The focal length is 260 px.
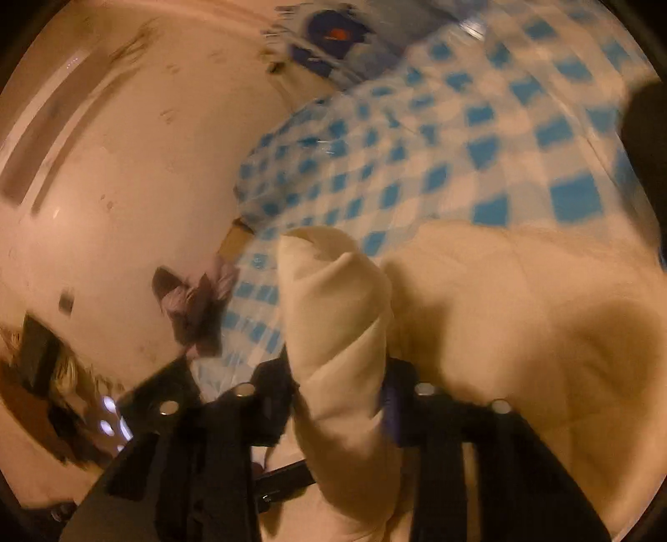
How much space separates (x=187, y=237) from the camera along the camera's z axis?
1.021 meters

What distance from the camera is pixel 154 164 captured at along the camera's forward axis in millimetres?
910

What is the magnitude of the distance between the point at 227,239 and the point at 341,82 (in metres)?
0.783

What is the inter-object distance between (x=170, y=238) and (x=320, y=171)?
0.761 metres

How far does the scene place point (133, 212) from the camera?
88.0 cm

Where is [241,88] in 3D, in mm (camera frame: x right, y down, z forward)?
(-522, -1050, 1056)

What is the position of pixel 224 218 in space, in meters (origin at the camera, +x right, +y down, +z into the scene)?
(-0.521, -0.283, 1.096)

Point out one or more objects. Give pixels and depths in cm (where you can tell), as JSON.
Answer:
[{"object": "garment", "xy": [333, 309], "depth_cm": 9.5}, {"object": "pale floor", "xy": [125, 166]}, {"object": "checked cloth", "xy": [480, 125], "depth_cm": 30.5}]

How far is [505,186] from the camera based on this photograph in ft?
0.762

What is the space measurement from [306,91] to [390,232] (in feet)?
3.459

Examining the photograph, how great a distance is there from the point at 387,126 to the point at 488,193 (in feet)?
1.287

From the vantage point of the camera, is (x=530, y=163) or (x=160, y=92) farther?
(x=160, y=92)

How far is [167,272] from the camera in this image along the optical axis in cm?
81.3

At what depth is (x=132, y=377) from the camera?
0.879 m

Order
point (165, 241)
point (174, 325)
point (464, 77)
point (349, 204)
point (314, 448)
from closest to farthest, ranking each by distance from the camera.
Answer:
1. point (314, 448)
2. point (464, 77)
3. point (349, 204)
4. point (174, 325)
5. point (165, 241)

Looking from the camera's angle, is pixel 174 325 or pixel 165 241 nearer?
pixel 174 325

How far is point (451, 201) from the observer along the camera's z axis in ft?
1.029

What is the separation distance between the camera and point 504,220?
0.224m
